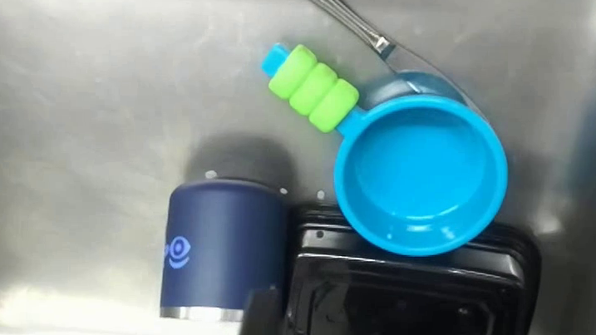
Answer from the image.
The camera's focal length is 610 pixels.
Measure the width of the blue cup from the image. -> Around 0.087 m
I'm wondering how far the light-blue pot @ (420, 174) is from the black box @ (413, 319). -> Around 0.111 m
